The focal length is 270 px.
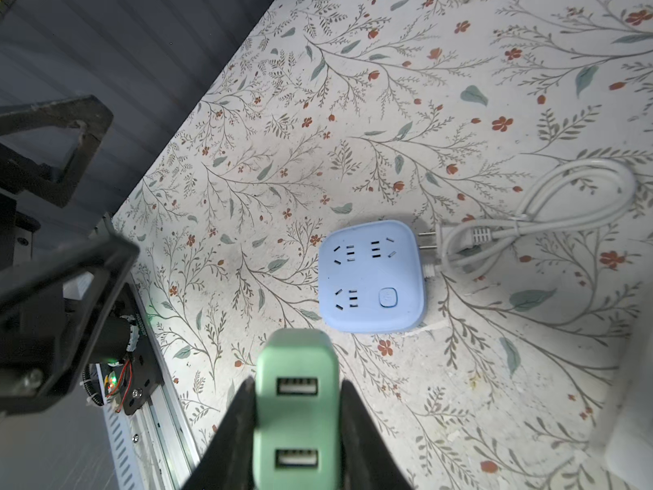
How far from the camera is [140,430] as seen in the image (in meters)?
0.350

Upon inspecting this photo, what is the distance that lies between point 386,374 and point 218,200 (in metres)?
0.332

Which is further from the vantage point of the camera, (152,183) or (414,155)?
(152,183)

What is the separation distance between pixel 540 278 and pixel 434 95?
213mm

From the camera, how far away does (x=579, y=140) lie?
0.859 feet

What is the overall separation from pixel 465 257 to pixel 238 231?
283 mm

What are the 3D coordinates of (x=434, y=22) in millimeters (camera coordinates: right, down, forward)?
(135, -267, 361)

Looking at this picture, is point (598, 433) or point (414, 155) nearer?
point (598, 433)

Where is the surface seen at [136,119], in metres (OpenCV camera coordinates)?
(-0.380, -0.235, 0.504)

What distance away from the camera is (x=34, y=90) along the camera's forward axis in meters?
0.390

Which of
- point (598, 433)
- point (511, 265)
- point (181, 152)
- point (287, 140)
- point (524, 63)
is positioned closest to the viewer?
point (598, 433)

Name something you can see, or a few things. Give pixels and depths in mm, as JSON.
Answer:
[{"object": "green plug", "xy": [297, 419], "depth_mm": 81}, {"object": "light blue square socket block", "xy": [372, 276], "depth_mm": 264}]

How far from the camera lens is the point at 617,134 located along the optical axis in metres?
0.253

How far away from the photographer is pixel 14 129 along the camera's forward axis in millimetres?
126

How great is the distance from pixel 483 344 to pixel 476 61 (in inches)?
11.11

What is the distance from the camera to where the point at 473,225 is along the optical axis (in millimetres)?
252

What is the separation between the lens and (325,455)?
0.080 m

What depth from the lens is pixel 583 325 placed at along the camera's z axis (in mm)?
225
